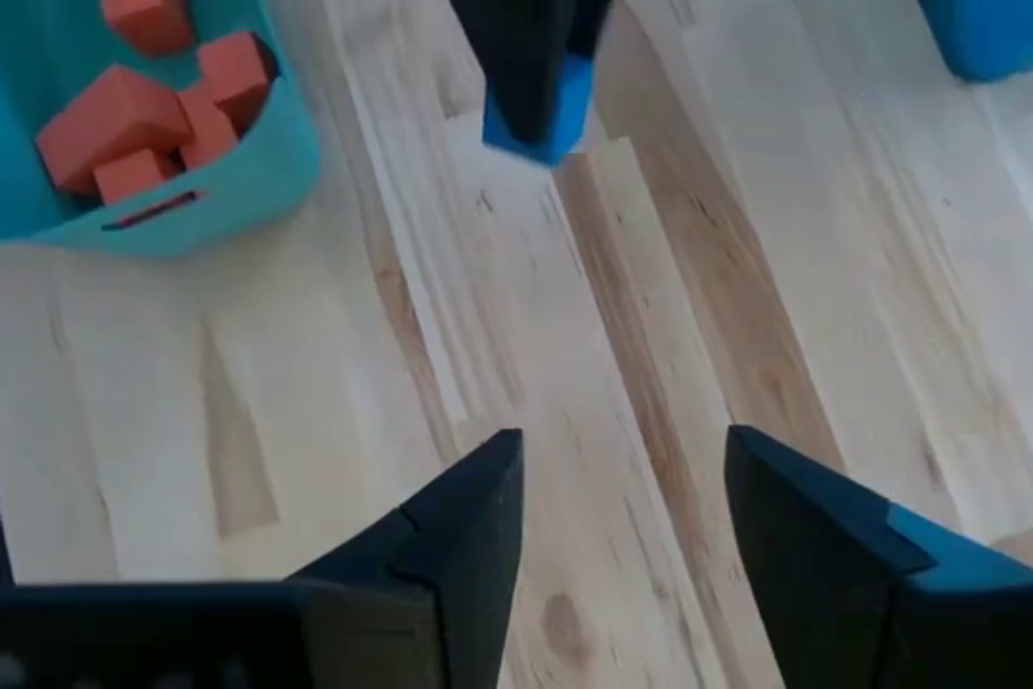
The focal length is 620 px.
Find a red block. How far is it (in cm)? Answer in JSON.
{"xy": [125, 117], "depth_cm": 28.4}
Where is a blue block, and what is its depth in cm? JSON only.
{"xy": [546, 152], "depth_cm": 22.7}
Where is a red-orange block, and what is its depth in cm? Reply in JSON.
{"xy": [129, 175], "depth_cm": 29.4}
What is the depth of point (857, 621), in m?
0.07
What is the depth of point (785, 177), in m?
0.32
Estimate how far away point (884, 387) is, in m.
0.30
